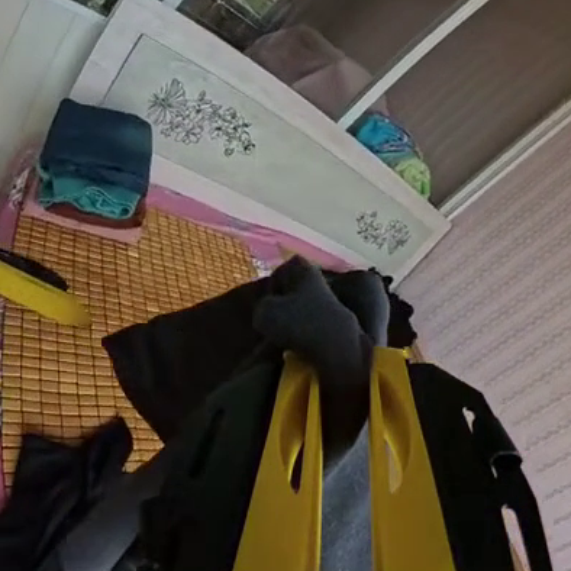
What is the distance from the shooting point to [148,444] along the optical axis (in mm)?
741

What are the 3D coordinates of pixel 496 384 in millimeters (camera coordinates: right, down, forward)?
(1077, 489, 1850)

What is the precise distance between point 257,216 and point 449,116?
1.524 metres

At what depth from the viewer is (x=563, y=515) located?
142.2cm

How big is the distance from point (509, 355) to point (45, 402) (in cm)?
197.6

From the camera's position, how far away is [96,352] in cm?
81.7

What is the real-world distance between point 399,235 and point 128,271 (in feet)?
4.586

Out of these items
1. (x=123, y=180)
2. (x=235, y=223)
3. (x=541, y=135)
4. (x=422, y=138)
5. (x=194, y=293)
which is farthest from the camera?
(x=422, y=138)

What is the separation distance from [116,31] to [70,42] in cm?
17.2

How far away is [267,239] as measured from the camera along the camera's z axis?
1.634m

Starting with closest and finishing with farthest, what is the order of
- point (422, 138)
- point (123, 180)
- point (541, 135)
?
point (123, 180), point (541, 135), point (422, 138)

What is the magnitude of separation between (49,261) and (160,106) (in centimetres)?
55.1

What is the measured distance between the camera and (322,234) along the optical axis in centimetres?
177.9

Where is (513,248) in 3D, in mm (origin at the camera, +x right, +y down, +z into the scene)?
(1200, -228, 1949)

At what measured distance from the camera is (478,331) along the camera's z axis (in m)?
1.986

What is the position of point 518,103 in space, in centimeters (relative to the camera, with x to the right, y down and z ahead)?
(127.8, -109.1, 198.5)

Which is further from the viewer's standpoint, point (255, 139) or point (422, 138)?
point (422, 138)

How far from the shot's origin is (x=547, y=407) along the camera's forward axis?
5.383 feet

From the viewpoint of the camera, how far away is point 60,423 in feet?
2.197

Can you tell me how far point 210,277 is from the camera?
1.255 m

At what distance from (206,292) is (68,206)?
0.452m

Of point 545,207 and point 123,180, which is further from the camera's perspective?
point 545,207

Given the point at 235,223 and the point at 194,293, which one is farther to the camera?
the point at 235,223
